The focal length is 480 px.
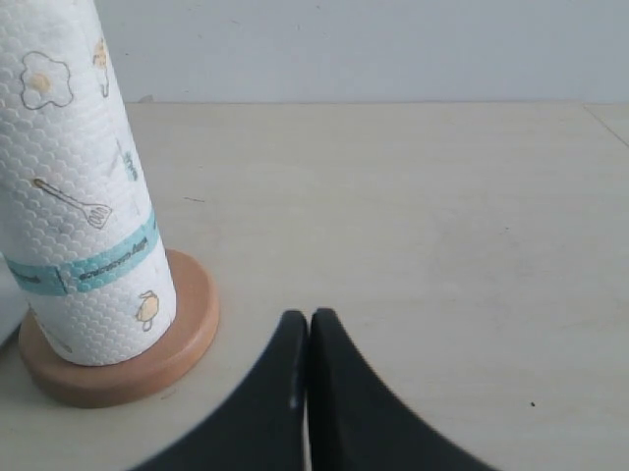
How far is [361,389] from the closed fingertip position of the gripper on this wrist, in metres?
0.040

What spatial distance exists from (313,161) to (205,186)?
0.120 meters

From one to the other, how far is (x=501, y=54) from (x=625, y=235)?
296 millimetres

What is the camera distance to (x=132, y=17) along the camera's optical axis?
600 mm

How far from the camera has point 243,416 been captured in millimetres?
72

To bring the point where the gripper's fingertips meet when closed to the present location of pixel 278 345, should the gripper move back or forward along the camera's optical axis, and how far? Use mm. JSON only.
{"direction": "back", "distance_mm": 24}

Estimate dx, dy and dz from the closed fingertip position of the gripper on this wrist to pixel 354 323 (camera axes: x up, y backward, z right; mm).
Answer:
(-45, -223, 30)

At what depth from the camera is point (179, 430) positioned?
28.0 cm

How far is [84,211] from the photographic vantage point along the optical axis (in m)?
0.228

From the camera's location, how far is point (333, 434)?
0.068 m

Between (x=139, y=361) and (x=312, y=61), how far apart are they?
0.450 metres

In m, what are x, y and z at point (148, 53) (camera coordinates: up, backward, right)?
(0.207, -0.627, -0.211)

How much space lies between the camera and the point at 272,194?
479 millimetres

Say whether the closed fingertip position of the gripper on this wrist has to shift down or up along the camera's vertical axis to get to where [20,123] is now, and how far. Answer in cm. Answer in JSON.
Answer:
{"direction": "up", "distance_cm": 6.8}

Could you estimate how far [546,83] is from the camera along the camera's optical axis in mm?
637

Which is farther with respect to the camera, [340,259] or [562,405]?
[340,259]

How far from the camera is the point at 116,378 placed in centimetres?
28.8

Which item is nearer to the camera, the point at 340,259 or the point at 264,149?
the point at 340,259

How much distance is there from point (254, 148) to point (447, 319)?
0.309 metres

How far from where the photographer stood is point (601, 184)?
0.486 m

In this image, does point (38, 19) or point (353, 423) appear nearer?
point (353, 423)

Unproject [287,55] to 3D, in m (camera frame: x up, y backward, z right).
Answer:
(0.205, -0.624, -0.033)

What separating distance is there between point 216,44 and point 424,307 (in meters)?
0.438

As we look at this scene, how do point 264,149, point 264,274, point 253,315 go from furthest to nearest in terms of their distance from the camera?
point 264,149 → point 264,274 → point 253,315

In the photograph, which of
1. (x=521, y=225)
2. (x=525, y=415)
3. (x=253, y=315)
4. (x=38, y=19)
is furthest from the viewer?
(x=521, y=225)

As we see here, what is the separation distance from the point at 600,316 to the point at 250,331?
0.247 meters

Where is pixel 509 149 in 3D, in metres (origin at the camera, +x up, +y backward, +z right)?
(0.073, -0.547, 0.221)
